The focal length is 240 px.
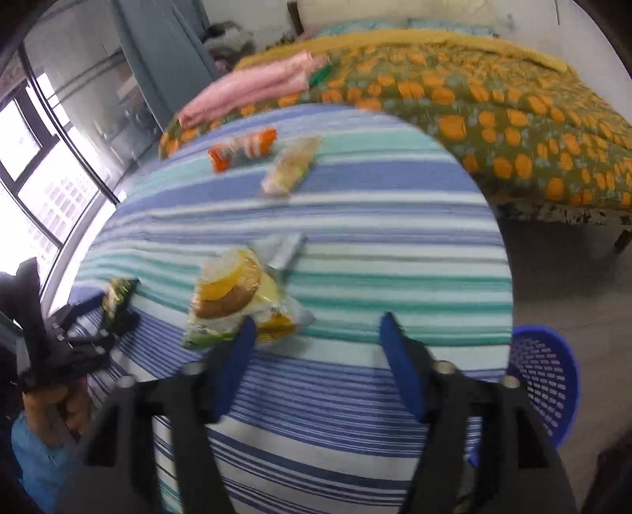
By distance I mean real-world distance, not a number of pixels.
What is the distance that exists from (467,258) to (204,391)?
0.588 feet

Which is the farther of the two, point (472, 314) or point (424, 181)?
point (424, 181)

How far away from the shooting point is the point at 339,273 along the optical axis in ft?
0.577

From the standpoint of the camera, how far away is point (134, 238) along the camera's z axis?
0.293 m

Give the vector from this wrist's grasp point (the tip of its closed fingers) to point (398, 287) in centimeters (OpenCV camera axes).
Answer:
(5.5, -1.9, 2.9)

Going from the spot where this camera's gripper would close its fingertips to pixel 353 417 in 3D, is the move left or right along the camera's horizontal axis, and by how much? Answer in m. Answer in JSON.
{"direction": "right", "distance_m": 0.021}

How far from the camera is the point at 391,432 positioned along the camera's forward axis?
107 mm

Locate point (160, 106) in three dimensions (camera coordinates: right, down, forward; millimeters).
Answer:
(-1082, -1086, 1178)

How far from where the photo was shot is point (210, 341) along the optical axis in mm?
130

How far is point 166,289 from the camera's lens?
21.3 cm

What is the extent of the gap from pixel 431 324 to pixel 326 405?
0.081m

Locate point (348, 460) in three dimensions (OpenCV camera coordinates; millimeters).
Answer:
(19, 112, 103)

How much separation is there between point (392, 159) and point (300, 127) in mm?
174

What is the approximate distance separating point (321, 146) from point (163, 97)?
167.6 centimetres

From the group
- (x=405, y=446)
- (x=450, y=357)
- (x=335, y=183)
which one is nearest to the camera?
(x=405, y=446)

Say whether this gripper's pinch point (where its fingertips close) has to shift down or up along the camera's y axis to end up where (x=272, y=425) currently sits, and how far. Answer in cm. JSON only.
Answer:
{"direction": "down", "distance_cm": 6.5}

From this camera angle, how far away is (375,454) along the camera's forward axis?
10.2cm

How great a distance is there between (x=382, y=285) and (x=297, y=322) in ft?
0.211

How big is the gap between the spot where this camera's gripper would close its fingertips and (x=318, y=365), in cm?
3.1

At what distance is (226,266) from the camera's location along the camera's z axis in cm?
14.3

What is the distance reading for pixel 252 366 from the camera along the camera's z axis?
15.0cm

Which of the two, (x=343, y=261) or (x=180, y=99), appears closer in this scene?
(x=343, y=261)

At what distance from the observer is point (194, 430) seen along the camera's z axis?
0.048 metres

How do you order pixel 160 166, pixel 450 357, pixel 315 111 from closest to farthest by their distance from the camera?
pixel 450 357 < pixel 315 111 < pixel 160 166

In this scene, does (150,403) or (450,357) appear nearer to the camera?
(150,403)

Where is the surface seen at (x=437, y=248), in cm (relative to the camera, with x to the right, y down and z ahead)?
(9.1, -1.0, 16.6)

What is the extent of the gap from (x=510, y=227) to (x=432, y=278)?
2.484 feet
